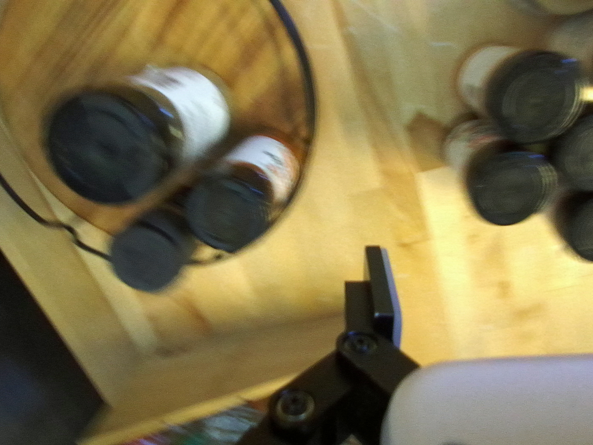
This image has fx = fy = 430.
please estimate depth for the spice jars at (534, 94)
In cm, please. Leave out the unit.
20.4
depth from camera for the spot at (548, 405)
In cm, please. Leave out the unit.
6.8
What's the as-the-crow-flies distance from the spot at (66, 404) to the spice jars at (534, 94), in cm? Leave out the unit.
67.7
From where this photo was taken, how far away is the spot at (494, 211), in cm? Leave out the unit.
23.1
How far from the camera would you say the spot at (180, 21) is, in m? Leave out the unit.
0.291
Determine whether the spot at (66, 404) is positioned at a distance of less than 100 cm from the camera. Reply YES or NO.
YES.
